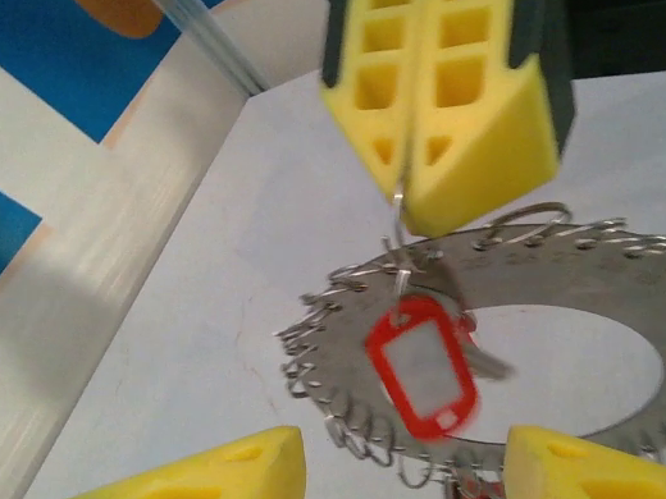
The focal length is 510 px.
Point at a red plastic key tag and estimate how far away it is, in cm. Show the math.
Location: (414, 344)
Edge pixels: (385, 388), (461, 348)
Span in pixels = √((461 − 385)² + (388 − 348)²) = 86 px
Physical span ≈ 2.2 cm
Distance from the camera = focal length × physical span / span in pixels = 510 × 2.2 / 86 = 13.0 cm
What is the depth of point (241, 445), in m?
0.082
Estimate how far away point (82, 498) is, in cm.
6.6
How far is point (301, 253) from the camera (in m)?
0.493
